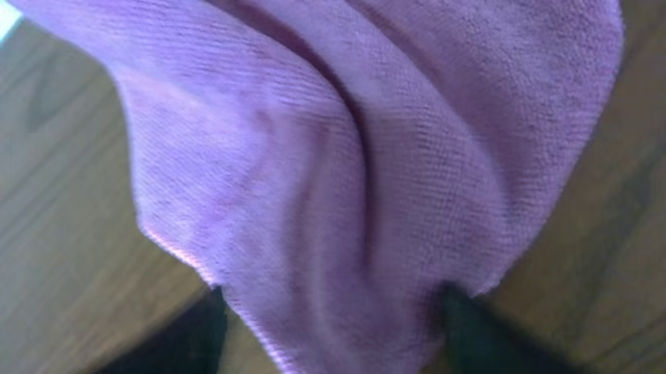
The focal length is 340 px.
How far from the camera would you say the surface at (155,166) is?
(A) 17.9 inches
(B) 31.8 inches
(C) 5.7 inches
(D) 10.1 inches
C
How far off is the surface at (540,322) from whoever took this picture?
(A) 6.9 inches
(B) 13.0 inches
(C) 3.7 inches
C
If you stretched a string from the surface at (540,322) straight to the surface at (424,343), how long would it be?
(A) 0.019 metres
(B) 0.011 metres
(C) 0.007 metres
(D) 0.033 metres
D
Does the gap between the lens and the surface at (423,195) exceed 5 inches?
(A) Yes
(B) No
B
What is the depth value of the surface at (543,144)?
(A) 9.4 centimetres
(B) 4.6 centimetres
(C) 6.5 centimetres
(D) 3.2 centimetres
A
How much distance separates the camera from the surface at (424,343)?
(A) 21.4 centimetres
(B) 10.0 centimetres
B
